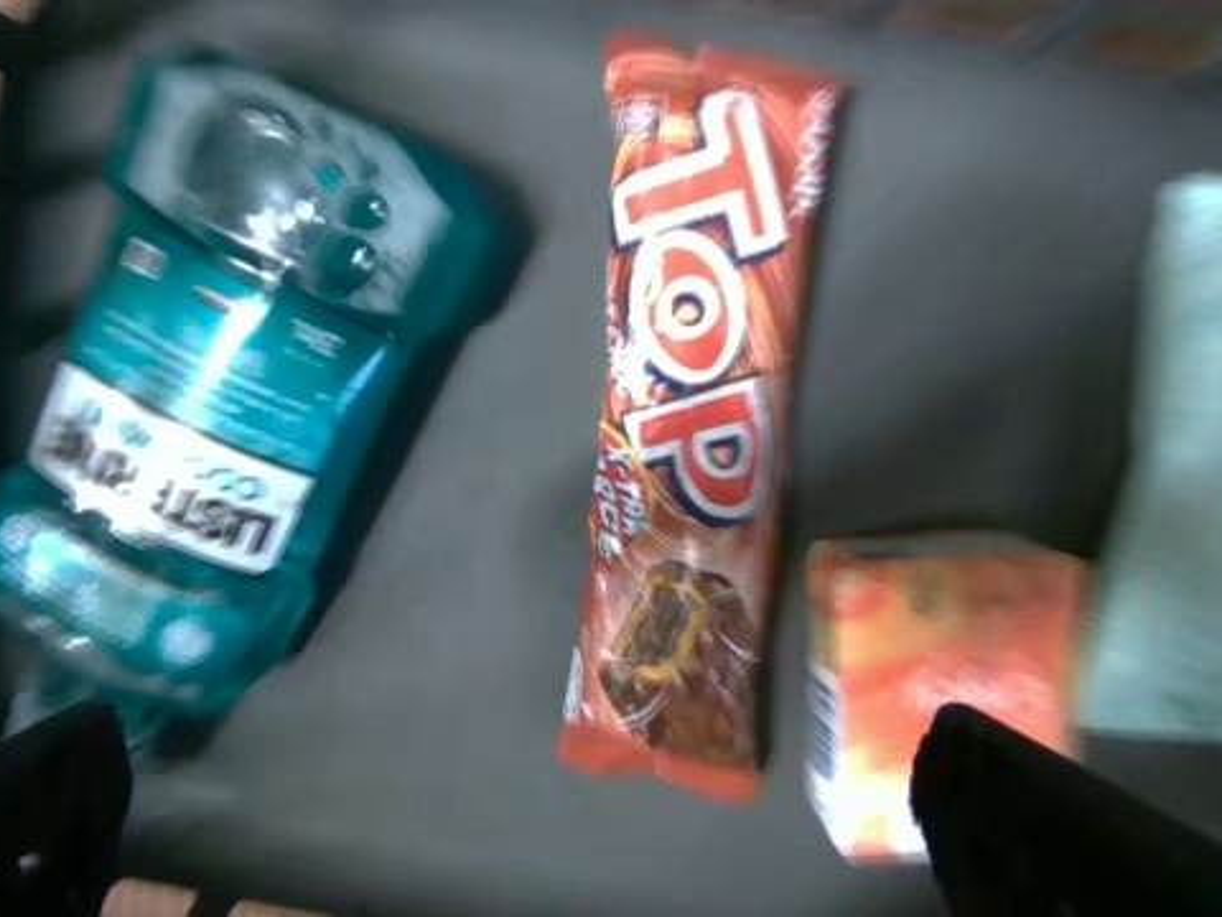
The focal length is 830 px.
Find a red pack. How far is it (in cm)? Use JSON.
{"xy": [721, 115], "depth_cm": 18.4}
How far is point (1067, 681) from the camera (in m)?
0.192
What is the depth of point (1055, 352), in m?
0.198
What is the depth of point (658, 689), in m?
0.205
